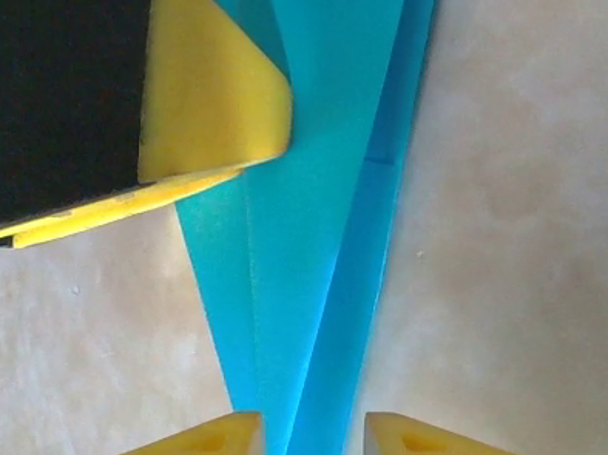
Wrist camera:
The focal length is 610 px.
[request] Find the distance between the spot at pixel <596, 451> and the camera. Answer in inches.
[reply] 3.5 inches.
[request] Would you say the spot at pixel <462, 232> or the spot at pixel <204, 438> is farther from the camera?
[reply] The spot at pixel <462, 232>.
[request] What's the camera depth reading for the spot at pixel <489, 20>? Answer in inches.
[reply] 4.1 inches.
[request] Estimate the true distance between the spot at pixel <462, 232> and the spot at pixel <204, 438>. Answer in inches.
[reply] 2.2 inches.
